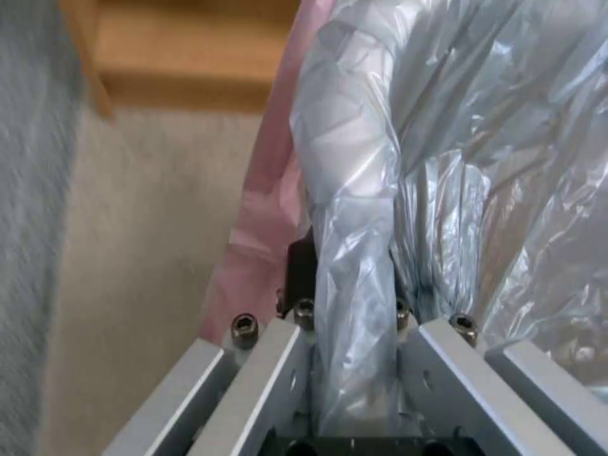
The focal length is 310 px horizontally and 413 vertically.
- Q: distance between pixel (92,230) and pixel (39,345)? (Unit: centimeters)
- ~9.8 cm
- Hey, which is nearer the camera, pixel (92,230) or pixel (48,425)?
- I'd say pixel (48,425).
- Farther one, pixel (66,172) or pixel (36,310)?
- Pixel (66,172) is further away.
